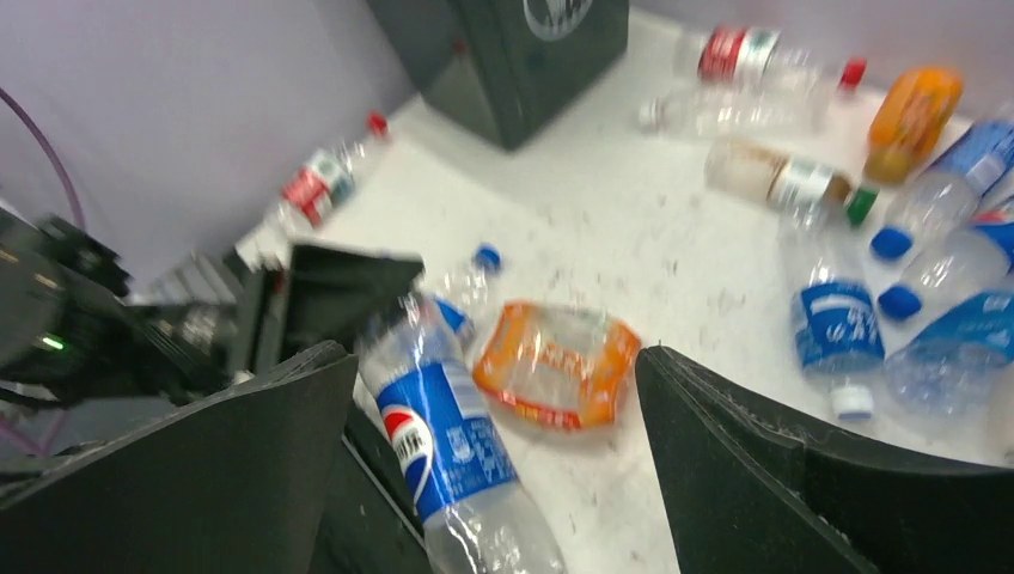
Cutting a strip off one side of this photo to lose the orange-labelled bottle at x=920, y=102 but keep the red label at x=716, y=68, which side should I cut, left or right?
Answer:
right
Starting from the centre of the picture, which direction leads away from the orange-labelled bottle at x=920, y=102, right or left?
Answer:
left
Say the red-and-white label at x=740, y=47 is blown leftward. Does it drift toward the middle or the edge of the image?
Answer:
the middle
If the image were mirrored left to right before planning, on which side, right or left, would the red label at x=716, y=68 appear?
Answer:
left
